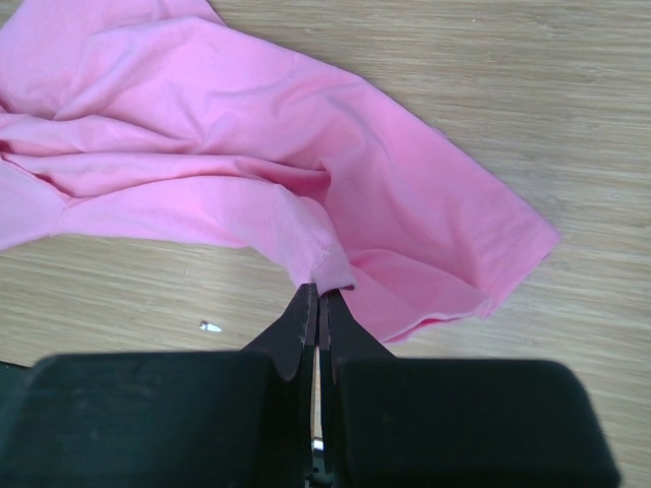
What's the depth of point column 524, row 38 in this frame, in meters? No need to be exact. Point column 524, row 38 sits about 0.29 meters away.
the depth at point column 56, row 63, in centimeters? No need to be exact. Roughly 36 centimeters.
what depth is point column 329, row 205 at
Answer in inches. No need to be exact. 13 inches, roughly.
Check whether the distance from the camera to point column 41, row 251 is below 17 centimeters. No.
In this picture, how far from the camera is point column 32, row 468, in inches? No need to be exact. I'd estimate 1 inch.
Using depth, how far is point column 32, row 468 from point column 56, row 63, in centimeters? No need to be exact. It's about 44 centimeters.
